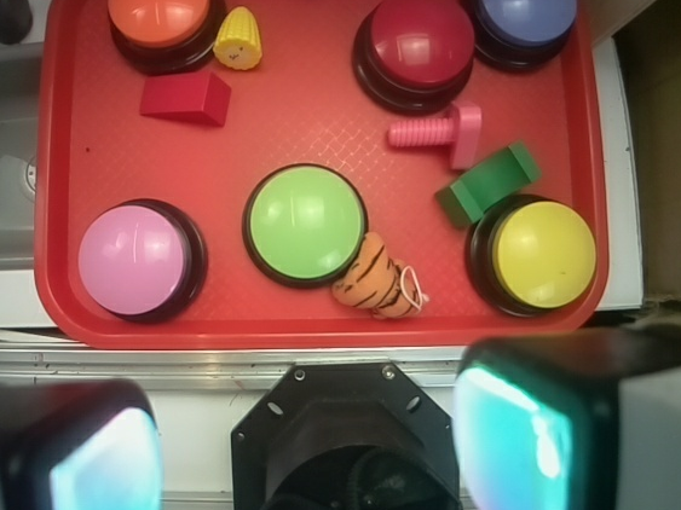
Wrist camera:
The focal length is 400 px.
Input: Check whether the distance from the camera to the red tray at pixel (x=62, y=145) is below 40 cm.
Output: Yes
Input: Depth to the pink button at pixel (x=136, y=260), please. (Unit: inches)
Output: Its depth is about 9.7 in.
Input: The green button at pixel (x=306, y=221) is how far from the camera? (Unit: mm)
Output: Estimated at 258 mm.
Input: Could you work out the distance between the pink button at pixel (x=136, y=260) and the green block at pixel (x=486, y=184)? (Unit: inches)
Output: Roughly 9.6 in in a straight line.
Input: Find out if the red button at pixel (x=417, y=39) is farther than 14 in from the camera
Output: No
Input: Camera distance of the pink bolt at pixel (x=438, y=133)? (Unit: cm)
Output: Roughly 27.8 cm.
